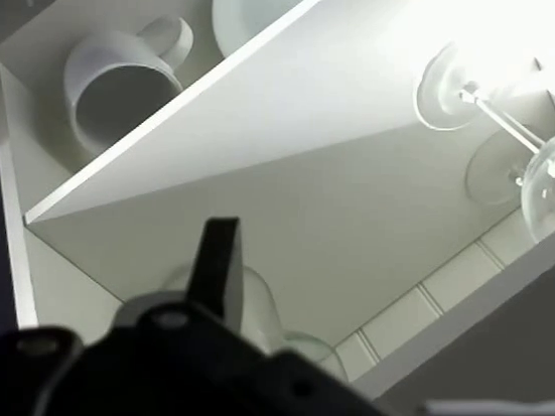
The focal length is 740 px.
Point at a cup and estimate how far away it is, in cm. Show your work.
Position in the image: (120, 81)
Edge pixels: (67, 114), (187, 25)
Span in pixels = √((187 - 67)² + (114 - 25)²) = 149 px
True span ≈ 12.8 cm
Distance from the camera = focal length · true span / span in pixels = 740 · 12.8 / 149 = 63.6 cm
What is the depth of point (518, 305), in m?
0.27
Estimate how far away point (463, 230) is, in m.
0.62
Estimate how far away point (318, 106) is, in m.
0.50
